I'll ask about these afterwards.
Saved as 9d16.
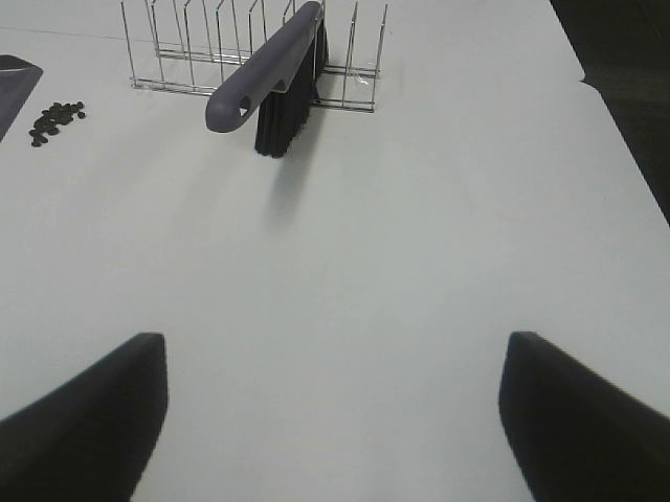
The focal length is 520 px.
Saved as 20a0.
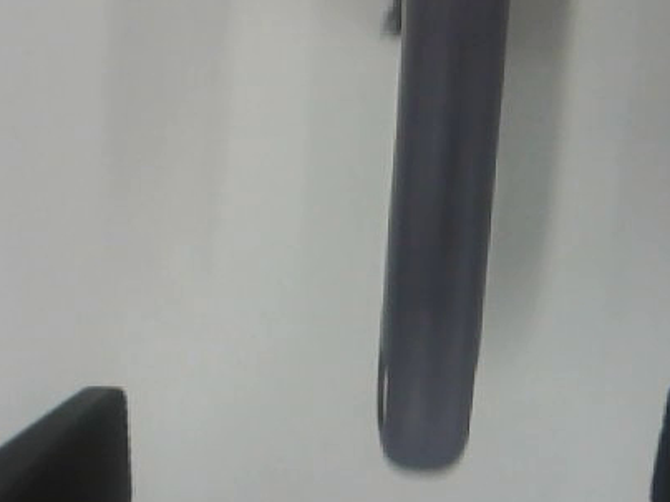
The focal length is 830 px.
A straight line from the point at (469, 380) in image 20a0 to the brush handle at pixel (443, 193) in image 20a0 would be 5.2 centimetres long.
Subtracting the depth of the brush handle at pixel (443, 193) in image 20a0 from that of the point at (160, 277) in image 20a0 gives 14.1 centimetres.
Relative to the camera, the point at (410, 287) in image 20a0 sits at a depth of 21.5 centimetres.
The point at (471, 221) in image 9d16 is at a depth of 52.0 centimetres.
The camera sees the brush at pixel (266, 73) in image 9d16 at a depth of 45.1 centimetres.
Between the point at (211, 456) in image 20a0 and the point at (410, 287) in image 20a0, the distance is 17.6 centimetres.
